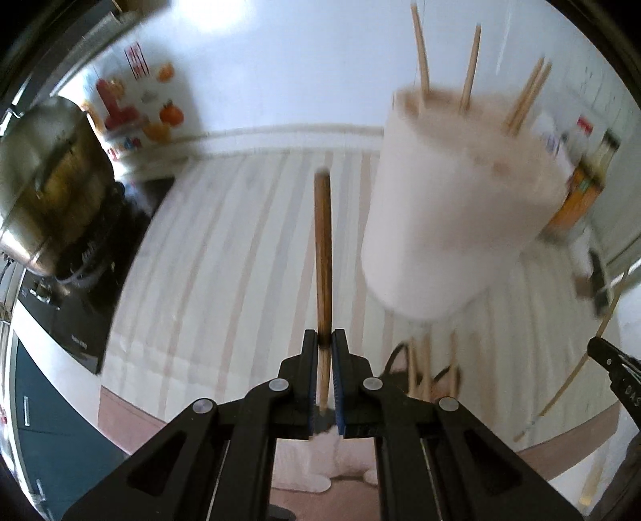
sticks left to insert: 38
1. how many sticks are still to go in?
There are 38 sticks left to insert.
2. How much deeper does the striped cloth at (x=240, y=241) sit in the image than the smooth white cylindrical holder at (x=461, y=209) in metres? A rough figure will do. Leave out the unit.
0.21
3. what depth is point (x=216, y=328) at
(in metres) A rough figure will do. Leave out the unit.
0.27
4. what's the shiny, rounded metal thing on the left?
It's a cooking pot.
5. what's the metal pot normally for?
It's used for cooking food on a stove.
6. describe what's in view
A black gripper holds a wooden stick upright over a striped surface, with a pale holder full of sticks, some bottles and a metal pot on a stove around it.
